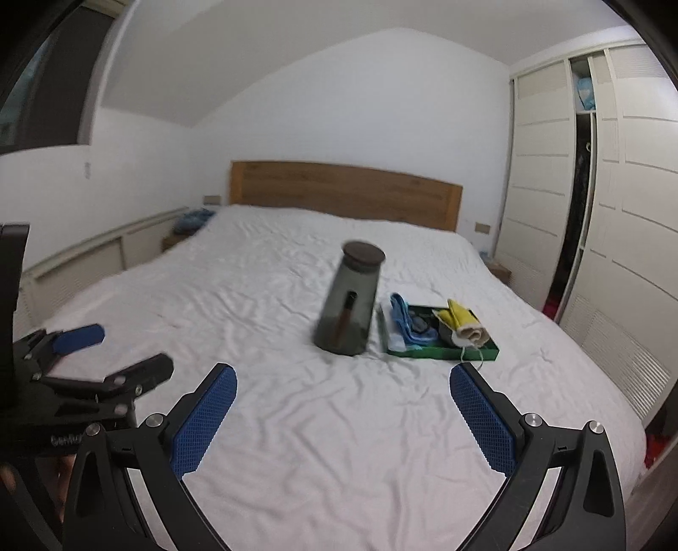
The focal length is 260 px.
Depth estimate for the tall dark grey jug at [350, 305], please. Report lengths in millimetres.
553 mm
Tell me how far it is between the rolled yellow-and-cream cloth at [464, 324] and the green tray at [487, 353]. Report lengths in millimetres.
112 mm
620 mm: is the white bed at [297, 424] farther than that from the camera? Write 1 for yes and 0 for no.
0
